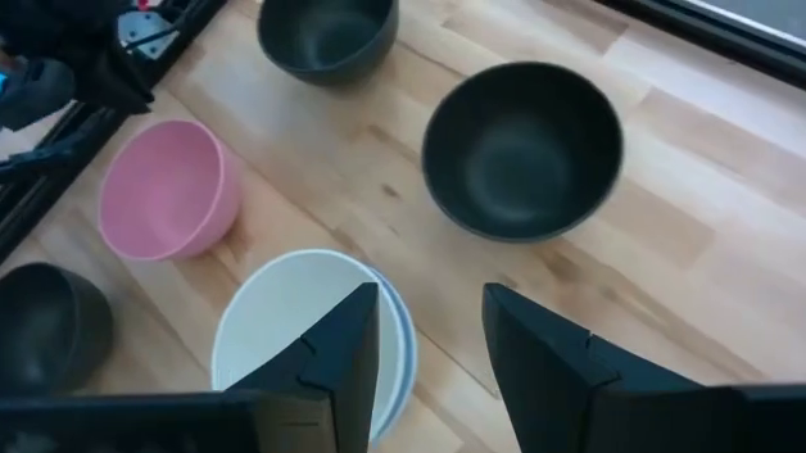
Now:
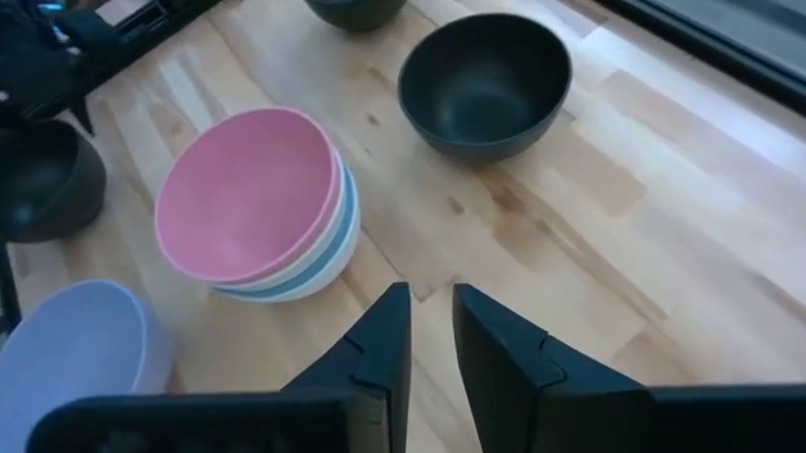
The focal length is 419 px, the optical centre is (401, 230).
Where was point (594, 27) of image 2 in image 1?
[614, 38]
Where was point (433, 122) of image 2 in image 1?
[466, 198]
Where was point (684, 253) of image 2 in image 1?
[774, 304]
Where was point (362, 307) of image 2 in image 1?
[435, 416]
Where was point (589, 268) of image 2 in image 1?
[672, 336]
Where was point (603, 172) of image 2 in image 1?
[663, 219]
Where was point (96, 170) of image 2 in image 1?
[97, 306]
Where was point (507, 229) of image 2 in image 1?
[571, 302]
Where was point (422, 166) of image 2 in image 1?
[460, 240]
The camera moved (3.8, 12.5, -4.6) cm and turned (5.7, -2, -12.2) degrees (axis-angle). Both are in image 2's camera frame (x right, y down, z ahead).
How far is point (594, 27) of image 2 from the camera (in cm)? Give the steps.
Match in image 1: (614, 38)
Lens distortion: small
With the camera's turn undone = (614, 38) rotated by (-5.7, 2, 12.2) degrees = (656, 132)
Parallax in y = 132 − 27 = 105 px
Pixels from centre = 132 − 230 = -98 px
Depth = (focal length × move down − pixels from centre × move ahead) / parallax = (419 × 12.5 − (-98) × (-4.6)) / 105 = (5237.5 − 450.8) / 105 = 4786.7 / 105 = 45.6 cm
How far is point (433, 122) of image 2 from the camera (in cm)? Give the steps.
Match in image 1: (466, 198)
Lens distortion: small
With the camera's turn undone = (466, 198) rotated by (-5.7, 2, 12.2) degrees = (482, 255)
Parallax in y = 255 − 122 = 133 px
Pixels from centre = 255 − 230 = 25 px
Depth = (focal length × move down − pixels from centre × move ahead) / parallax = (419 × 12.5 − 25 × (-4.6)) / 133 = (5237.5 − (-115)) / 133 = 5352.5 / 133 = 40.2 cm
